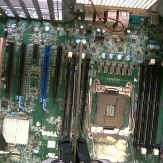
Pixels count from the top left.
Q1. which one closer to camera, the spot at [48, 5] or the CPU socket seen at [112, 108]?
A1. The spot at [48, 5] is the nearer one.

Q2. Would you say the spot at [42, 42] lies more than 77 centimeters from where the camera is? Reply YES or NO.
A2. NO

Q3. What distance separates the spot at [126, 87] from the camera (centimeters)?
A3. The spot at [126, 87] sits about 37 centimeters away.

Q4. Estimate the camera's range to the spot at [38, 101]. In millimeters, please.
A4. Maybe 356 millimeters.

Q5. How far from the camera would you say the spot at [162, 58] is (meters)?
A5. I'd say 0.38 meters.

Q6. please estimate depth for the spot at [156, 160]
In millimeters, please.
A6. Its depth is about 371 millimeters.

